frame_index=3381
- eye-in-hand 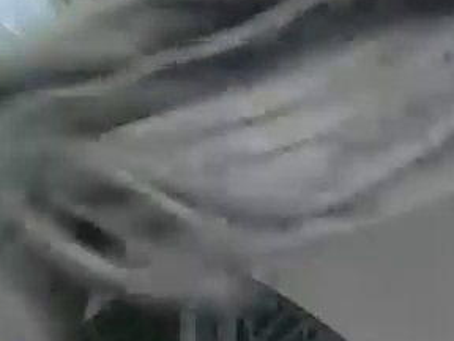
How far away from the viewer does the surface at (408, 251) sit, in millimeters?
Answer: 149 mm
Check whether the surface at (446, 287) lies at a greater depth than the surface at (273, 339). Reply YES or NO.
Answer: YES
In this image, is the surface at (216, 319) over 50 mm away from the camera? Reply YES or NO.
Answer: YES
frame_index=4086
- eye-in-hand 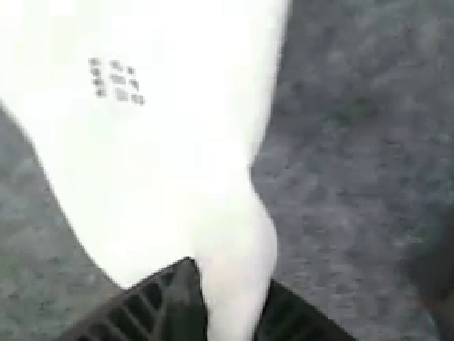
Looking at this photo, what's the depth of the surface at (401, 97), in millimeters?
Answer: 208 mm
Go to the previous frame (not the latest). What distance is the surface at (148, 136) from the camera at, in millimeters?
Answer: 119 mm
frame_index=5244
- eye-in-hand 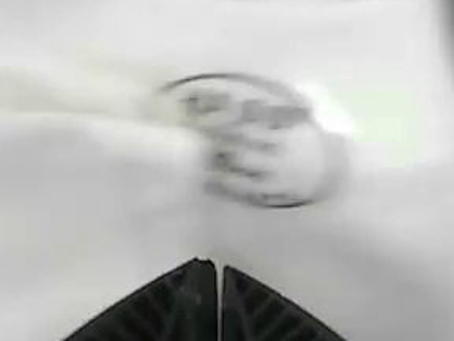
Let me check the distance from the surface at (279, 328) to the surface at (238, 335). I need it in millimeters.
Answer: 7 mm
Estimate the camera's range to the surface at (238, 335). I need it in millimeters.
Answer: 114 mm
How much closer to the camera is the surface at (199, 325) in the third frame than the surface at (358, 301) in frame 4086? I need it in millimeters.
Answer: 119 mm
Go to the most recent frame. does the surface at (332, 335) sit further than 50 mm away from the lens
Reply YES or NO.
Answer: YES
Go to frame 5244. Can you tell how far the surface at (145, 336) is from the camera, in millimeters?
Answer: 110 mm
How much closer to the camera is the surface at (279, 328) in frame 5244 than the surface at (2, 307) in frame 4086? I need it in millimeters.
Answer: 130 mm
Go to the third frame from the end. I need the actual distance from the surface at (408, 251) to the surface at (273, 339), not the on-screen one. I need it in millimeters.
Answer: 51 mm
